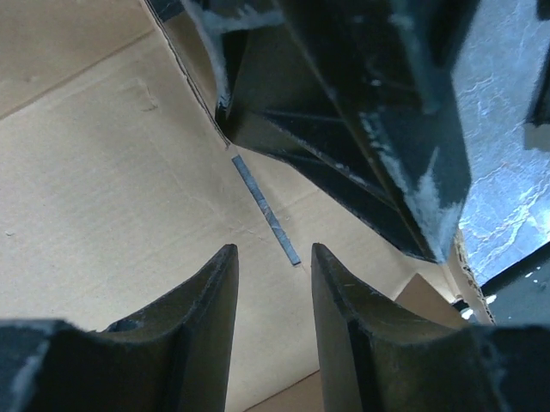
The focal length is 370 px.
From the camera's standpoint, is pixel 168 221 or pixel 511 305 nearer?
pixel 168 221

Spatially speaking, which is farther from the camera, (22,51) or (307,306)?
(307,306)

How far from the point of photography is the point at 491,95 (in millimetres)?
165

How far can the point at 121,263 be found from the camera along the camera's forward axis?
174 mm

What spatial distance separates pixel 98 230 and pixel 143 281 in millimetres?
32

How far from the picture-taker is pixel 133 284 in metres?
0.177

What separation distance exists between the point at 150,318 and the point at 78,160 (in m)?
0.107

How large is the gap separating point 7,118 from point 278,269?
0.441ft

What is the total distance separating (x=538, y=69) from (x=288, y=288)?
0.152 meters

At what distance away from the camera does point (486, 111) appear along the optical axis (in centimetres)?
16.7

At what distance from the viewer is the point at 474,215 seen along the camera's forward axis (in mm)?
180

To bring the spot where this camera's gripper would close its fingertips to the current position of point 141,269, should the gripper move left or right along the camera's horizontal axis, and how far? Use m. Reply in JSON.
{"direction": "left", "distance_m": 0.063}

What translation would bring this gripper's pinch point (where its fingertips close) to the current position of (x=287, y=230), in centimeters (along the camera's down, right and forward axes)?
(-0.8, 0.6, 2.6)

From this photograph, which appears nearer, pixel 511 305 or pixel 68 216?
pixel 68 216

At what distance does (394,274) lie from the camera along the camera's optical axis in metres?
0.186

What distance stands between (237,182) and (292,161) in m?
0.058

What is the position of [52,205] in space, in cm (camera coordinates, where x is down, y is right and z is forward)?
(0.0, -9.9, 16.5)

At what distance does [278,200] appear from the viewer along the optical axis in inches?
6.74

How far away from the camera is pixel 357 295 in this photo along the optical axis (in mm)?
92

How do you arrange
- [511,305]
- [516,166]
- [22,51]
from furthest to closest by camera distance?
[511,305] → [516,166] → [22,51]

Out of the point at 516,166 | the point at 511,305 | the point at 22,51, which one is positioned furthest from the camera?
the point at 511,305

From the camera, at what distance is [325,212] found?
17.4cm

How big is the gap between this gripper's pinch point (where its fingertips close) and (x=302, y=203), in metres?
0.033

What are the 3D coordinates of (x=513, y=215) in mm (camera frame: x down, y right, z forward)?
(5, 118, 181)

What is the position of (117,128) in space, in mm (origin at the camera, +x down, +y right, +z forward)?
(-33, -66, 156)

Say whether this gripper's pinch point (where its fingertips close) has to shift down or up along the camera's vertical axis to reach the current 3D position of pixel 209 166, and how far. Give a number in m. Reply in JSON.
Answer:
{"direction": "up", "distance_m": 0.036}

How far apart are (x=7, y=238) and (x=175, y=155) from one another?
0.284 ft
